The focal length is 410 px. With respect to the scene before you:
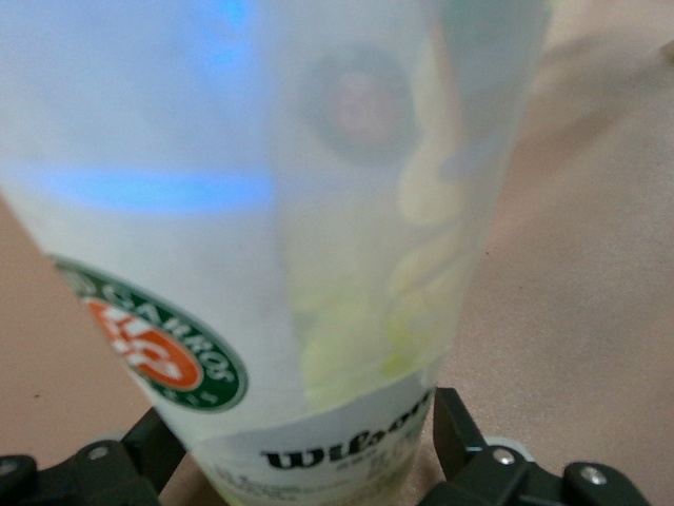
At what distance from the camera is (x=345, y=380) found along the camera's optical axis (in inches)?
2.70

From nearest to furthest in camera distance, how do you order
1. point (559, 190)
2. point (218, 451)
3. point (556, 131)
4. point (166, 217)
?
point (166, 217) < point (218, 451) < point (559, 190) < point (556, 131)

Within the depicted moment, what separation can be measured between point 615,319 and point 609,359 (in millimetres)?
25

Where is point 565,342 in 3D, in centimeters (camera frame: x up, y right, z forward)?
(-3.9, 10.3, 18.6)

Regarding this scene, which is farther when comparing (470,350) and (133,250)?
(470,350)

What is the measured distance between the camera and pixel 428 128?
2.99 inches

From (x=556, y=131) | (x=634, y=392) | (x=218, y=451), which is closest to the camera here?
(x=218, y=451)

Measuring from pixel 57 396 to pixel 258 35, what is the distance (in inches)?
7.35

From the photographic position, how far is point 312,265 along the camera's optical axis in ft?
0.19

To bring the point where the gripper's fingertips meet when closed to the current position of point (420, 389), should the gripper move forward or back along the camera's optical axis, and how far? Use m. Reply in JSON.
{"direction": "back", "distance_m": 0.077}

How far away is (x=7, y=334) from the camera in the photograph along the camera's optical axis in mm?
195

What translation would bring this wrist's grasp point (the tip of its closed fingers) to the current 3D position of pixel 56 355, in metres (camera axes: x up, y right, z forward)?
(0.017, -0.121, 0.022)

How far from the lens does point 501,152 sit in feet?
0.85

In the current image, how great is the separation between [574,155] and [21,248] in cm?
36.9

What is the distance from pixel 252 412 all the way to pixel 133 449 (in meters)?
0.07

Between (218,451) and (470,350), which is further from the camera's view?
(470,350)

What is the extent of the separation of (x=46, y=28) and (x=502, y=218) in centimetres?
24.2

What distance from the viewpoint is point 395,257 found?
70 millimetres

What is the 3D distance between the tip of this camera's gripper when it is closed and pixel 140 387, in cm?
7.7

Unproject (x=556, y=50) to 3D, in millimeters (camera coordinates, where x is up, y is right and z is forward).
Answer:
(230, 240, 448)

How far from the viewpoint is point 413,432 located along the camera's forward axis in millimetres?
101

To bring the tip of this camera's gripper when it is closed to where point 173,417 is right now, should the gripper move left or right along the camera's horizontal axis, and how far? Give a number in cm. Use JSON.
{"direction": "left", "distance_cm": 1.9}

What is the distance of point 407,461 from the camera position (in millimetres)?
117

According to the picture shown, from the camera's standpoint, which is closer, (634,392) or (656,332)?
(634,392)

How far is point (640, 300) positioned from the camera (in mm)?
201

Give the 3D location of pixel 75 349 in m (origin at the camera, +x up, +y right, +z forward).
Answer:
(-0.043, -0.124, 0.189)
